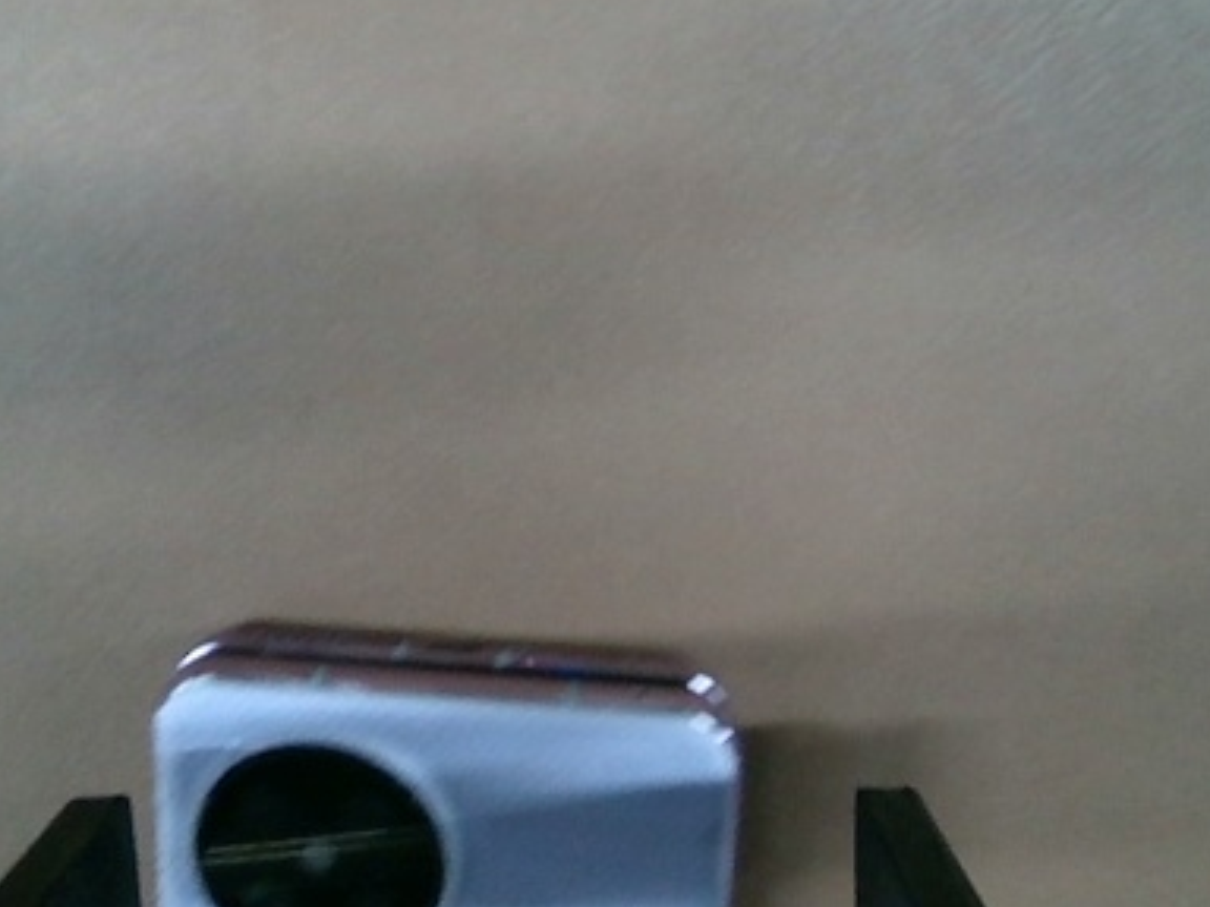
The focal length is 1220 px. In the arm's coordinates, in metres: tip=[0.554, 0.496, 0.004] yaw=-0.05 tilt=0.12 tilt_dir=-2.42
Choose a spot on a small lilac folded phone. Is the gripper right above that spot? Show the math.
Small lilac folded phone: pixel (449, 870)
Where the gripper would land: (498, 813)
Error right in the image ≈ -0.006 m
Error up in the image ≈ -0.002 m
Image right, in the arm's axes = (cos(yaw), sin(yaw)) = (cos(-0.05), sin(-0.05)) = (0.999, -0.050)
Image up, in the arm's axes = (-sin(yaw), cos(yaw)) = (0.050, 0.999)
Move = error right * image right + error up * image up = -0.006 * (0.999, -0.050) + (-0.002) * (0.050, 0.999) = (-0.006, -0.002) m
New position = tip + move = (0.554, 0.496) + (-0.006, -0.002) = (0.548, 0.494) m
Distance to move = sqrt((-0.006)^2 + (-0.002)^2) = 0.006 m
Lined up (within 0.02 m)? 0.006 < 0.02, so yes
